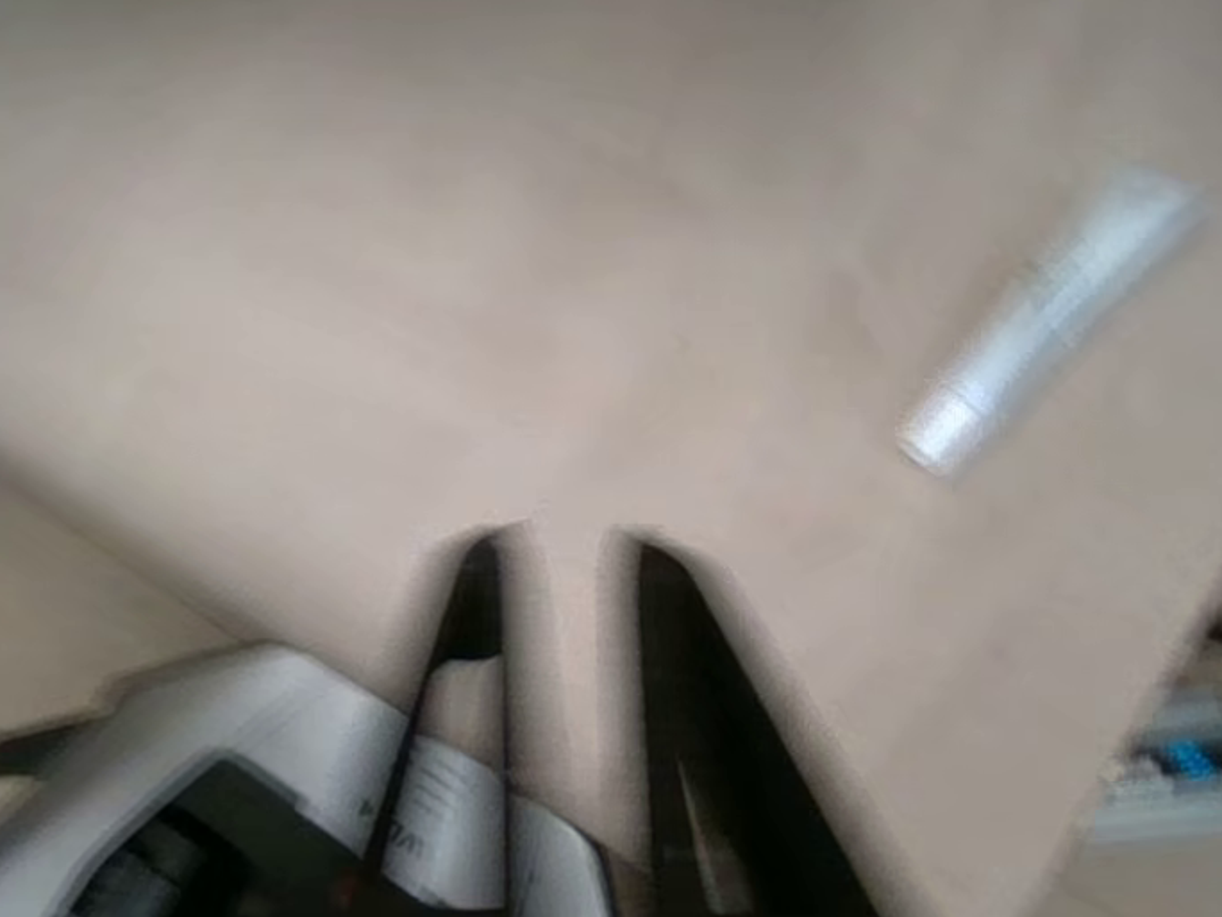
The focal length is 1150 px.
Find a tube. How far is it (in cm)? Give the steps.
Pixel: (1047, 317)
Opposite edges: (922, 465), (1173, 178)
Size in pixels = √((1173 − 922)² + (465 − 178)²) = 381 px
True size ≈ 7.6 cm
Depth = focal length × true size / size in pixels = 1150 × 7.6 / 381 = 22.9 cm
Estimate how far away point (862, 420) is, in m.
0.236
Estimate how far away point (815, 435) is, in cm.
23.8
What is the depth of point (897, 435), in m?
0.234
